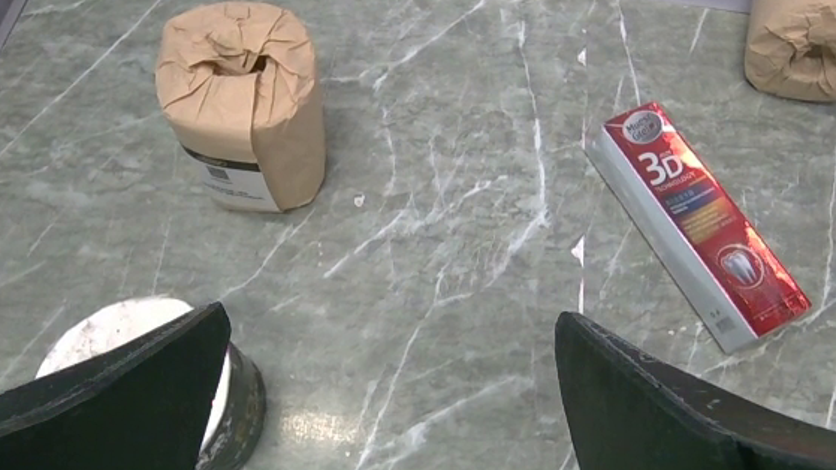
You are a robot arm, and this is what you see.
the tan roll at <237, 77> depth: 355 mm
the tan roll at <237, 77> sideways distance from gripper: 104 mm left
